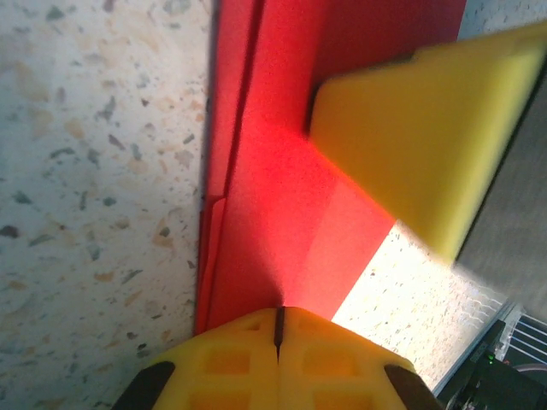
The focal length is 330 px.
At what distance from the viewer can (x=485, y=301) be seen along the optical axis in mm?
334

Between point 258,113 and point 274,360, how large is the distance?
0.048m

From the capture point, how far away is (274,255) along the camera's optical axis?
3.29 inches

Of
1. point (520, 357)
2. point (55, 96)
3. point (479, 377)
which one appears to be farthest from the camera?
point (520, 357)

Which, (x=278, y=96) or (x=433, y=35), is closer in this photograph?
(x=278, y=96)

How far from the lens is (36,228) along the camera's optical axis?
0.047 metres

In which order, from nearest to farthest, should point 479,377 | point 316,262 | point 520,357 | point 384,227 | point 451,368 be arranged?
1. point 316,262
2. point 384,227
3. point 451,368
4. point 479,377
5. point 520,357

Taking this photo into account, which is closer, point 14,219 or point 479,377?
point 14,219

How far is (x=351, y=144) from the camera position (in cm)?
6.5

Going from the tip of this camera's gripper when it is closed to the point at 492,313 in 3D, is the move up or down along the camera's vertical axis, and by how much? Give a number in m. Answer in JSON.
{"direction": "down", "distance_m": 0.098}

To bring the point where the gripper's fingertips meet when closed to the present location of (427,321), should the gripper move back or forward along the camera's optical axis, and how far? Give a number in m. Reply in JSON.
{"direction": "forward", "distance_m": 0.115}

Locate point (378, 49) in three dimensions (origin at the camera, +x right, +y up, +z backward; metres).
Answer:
(0.027, 0.039, -0.084)

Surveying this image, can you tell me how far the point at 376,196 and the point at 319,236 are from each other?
34 mm

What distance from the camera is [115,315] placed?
6.0 cm

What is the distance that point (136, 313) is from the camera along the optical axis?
63mm

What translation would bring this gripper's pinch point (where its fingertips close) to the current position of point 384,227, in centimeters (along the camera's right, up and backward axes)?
(3.9, 2.6, -2.7)

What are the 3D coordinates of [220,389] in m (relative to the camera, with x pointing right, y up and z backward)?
(-0.009, -0.032, -0.057)

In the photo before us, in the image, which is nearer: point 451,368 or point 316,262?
point 316,262

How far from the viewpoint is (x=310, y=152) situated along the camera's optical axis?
80 mm

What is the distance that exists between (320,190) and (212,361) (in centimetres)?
4.8

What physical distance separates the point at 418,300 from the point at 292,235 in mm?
128

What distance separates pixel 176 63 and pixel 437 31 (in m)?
0.085

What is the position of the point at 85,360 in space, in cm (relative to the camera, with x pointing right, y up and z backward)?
(-3.4, -2.8, -5.9)

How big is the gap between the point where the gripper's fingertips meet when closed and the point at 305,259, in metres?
0.020

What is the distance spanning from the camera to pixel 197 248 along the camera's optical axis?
68mm

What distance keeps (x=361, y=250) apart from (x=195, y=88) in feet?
0.266

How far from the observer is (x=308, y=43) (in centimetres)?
6.8
